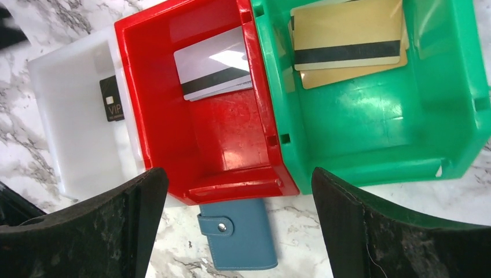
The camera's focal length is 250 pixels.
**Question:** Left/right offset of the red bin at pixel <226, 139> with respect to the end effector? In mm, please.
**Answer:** Roughly 17 millimeters left.

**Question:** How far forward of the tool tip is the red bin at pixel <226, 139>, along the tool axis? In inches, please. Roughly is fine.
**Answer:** Estimated 4 inches.

